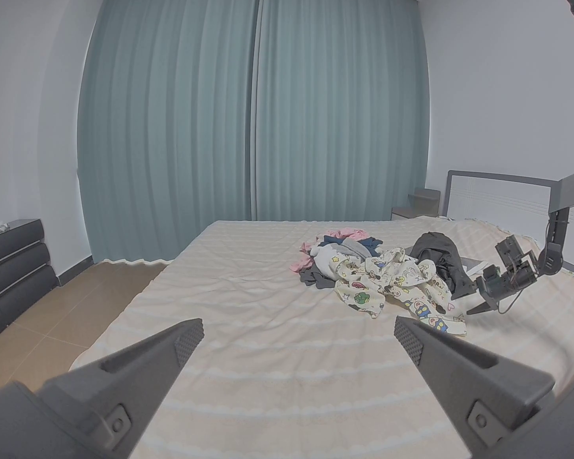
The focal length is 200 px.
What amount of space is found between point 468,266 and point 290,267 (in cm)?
74.6

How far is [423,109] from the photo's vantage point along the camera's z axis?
1.595 m

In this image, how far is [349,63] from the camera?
1.399 metres

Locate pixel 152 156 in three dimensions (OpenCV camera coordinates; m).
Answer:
(-1.098, -0.580, 1.427)

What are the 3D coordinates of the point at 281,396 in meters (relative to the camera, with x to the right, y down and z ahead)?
(-0.012, 0.289, 0.298)

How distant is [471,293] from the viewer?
0.511 meters

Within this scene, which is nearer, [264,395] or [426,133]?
[264,395]

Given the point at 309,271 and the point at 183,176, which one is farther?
the point at 183,176

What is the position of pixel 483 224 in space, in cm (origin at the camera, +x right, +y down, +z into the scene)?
(129.1, -1.9, 100.3)

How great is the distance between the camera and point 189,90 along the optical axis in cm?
131.7

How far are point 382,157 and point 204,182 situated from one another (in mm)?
1562

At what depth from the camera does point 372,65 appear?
142.0cm

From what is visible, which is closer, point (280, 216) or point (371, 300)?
point (371, 300)

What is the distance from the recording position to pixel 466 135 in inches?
48.37

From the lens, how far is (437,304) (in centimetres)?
49.9

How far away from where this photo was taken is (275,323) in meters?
0.484

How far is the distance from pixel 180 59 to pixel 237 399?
204.0 cm

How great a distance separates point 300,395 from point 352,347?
161mm

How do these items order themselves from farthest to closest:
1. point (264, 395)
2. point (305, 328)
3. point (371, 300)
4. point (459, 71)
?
point (459, 71) > point (371, 300) > point (305, 328) > point (264, 395)

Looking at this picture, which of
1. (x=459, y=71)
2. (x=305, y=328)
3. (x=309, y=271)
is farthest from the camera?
(x=459, y=71)

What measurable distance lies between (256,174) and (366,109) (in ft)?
3.657

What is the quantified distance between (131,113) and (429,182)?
281.7 centimetres

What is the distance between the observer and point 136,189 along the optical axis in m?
1.482
